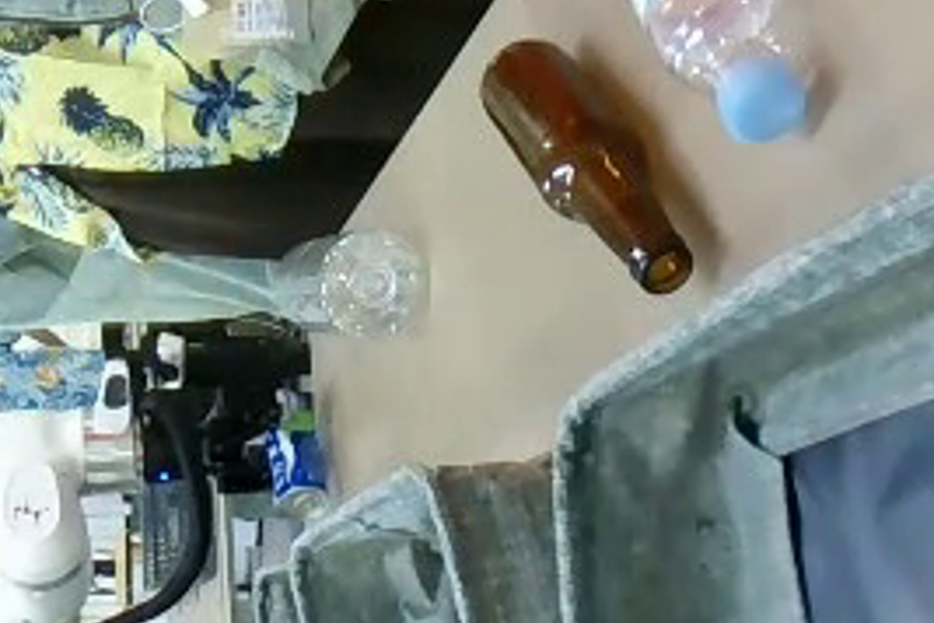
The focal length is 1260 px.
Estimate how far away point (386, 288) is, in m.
0.98
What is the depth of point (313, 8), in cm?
116.7
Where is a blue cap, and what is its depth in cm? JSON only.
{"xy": [760, 92], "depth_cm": 43.9}
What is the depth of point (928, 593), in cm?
38.6
